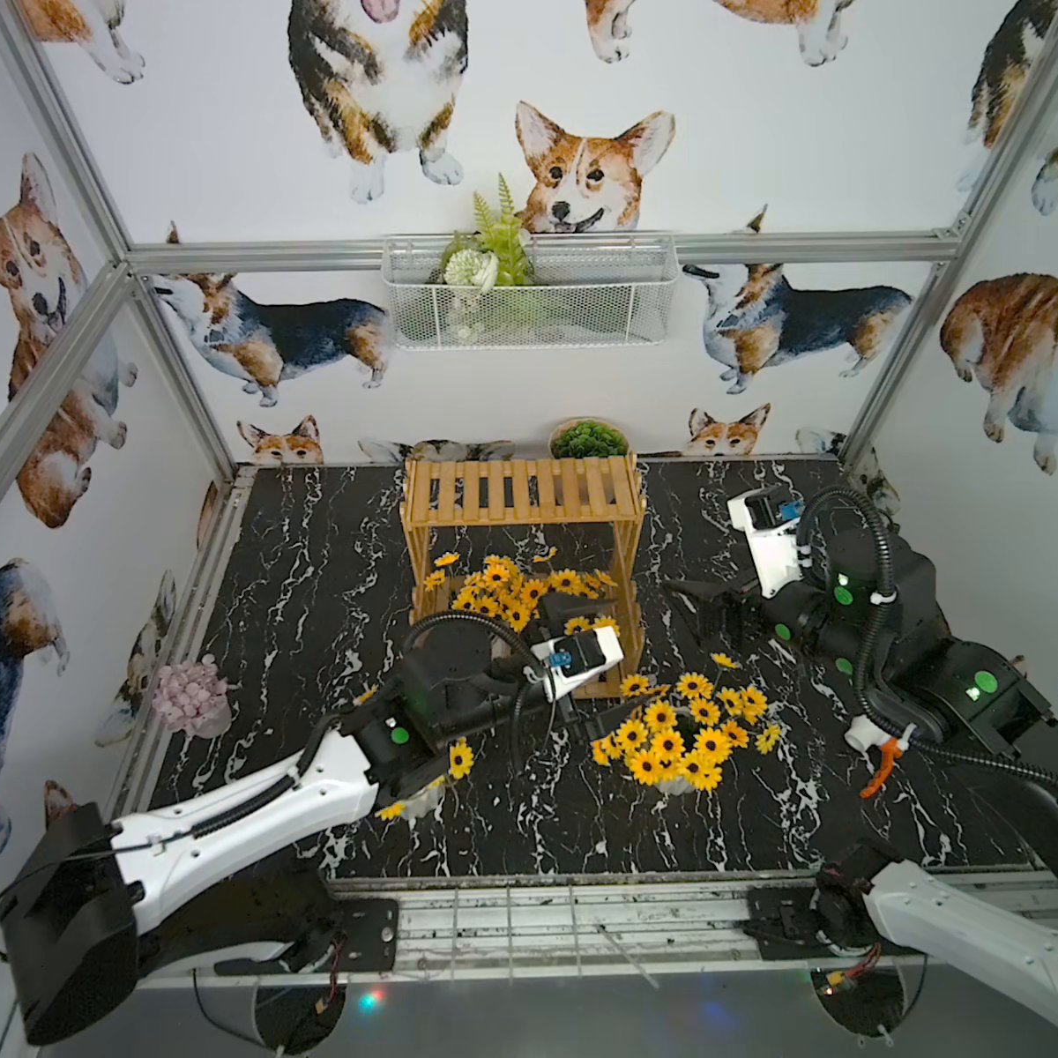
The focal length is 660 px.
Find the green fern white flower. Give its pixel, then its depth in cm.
(488, 257), 82.8 cm
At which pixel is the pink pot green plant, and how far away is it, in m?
(578, 437), 1.112 m
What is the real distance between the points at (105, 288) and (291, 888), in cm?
78.5
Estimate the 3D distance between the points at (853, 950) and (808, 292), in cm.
88.7
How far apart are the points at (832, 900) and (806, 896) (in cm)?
12.0
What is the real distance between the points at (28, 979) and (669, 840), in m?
0.652
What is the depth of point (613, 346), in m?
0.931
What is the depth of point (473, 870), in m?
0.800
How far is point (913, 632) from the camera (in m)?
0.482
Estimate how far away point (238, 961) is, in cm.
73.6
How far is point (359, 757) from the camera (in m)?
0.536
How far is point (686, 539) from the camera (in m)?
1.134
